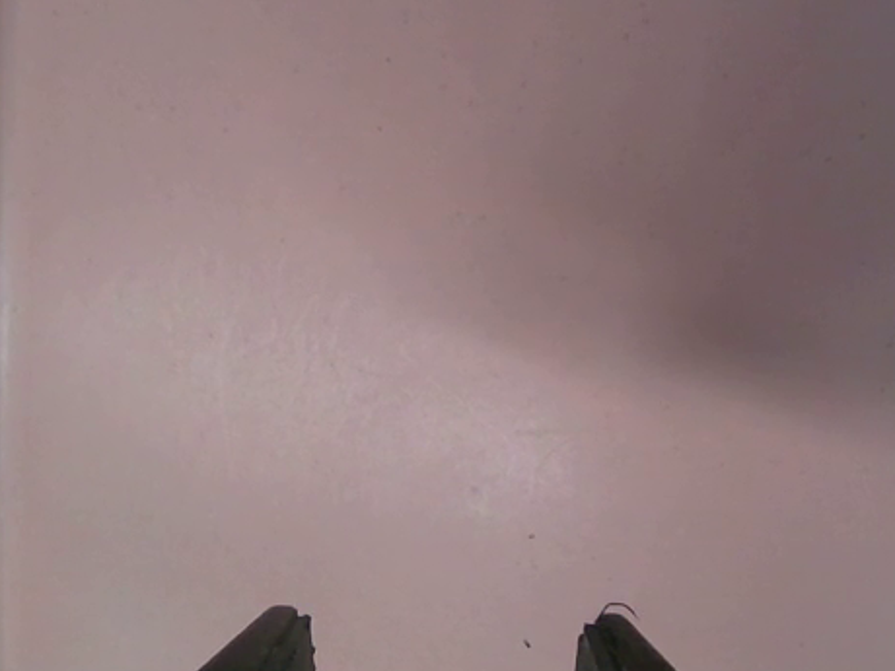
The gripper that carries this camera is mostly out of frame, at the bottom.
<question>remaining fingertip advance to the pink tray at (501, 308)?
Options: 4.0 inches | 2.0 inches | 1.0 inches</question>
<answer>2.0 inches</answer>
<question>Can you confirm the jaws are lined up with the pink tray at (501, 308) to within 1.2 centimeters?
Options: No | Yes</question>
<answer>No</answer>
